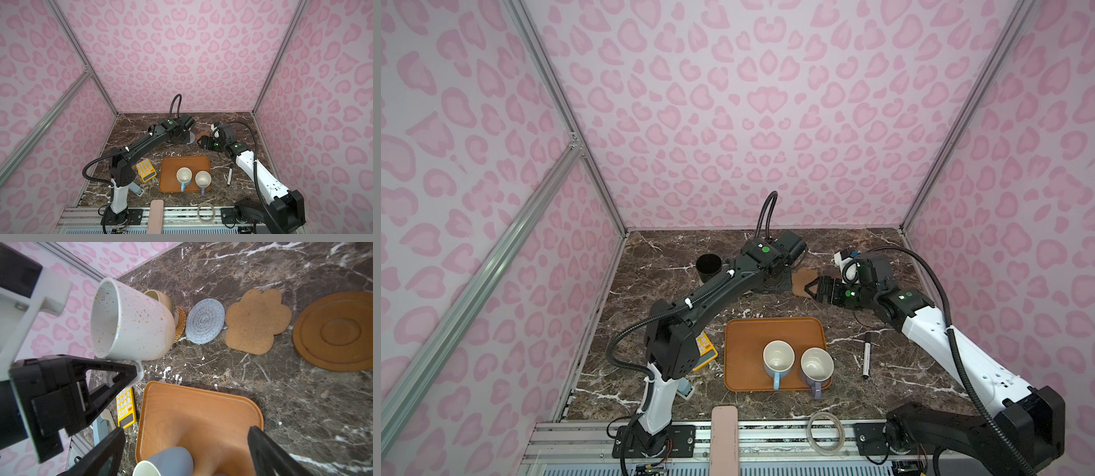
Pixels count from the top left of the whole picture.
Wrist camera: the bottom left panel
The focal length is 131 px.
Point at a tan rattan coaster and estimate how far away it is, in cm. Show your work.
Pixel: (181, 323)
Opposite edges: (180, 338), (181, 307)
Size in pixels = sqrt((181 - 180)^2 + (338 - 307)^2) = 31 px
Real size ≈ 8.3 cm
Depth = focal length * real size / size in pixels = 131 * 8.3 / 31 = 35.1 cm
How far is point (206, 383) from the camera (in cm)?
29.9
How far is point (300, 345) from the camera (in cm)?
21.0
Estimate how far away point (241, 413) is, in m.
0.247
